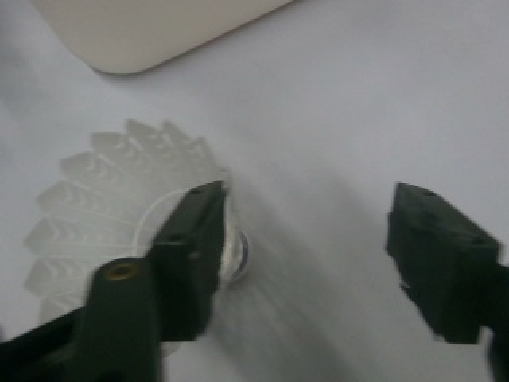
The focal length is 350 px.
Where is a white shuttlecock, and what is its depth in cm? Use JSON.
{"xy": [108, 207], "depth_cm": 16.0}
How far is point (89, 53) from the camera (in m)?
0.175
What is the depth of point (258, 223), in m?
0.171
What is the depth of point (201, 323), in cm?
7.4
